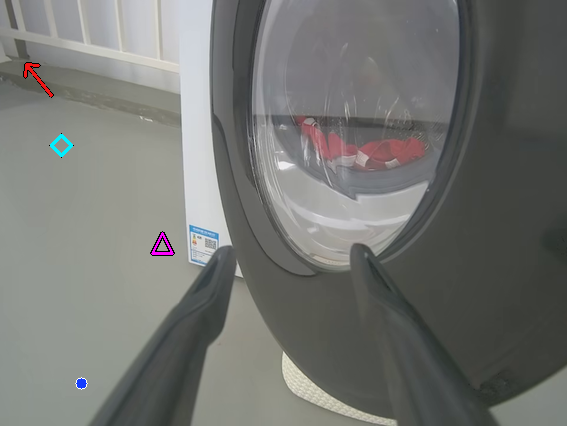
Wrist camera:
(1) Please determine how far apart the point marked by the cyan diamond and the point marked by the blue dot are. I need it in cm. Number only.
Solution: 98.7
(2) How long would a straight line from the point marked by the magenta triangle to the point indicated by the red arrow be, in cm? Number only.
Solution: 133.7
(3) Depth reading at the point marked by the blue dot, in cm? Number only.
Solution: 47.5
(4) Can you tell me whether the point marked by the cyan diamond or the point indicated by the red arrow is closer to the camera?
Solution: point marked by the cyan diamond
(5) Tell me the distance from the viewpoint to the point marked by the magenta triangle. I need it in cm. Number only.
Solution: 78.1
